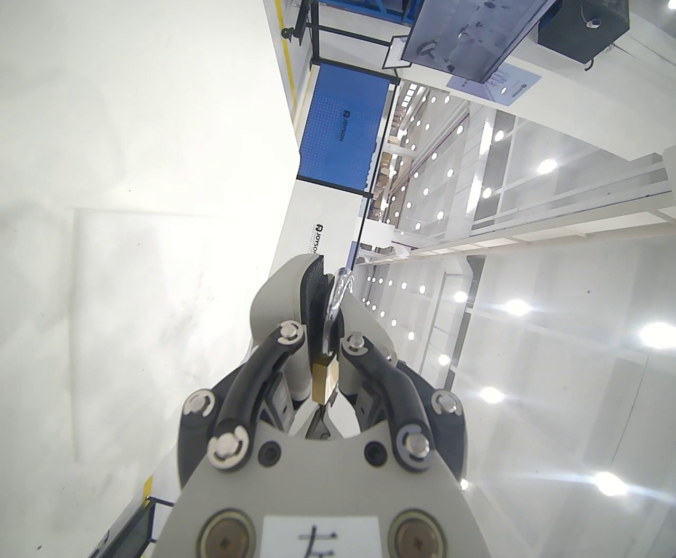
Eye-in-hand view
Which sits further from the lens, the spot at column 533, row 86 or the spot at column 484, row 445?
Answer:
spot at column 484, row 445
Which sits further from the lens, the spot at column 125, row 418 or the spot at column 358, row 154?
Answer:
spot at column 358, row 154
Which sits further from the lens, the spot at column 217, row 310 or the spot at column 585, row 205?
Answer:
spot at column 585, row 205
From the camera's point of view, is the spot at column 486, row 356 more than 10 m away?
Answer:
no
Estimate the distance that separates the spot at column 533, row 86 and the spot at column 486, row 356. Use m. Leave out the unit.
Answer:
5.79
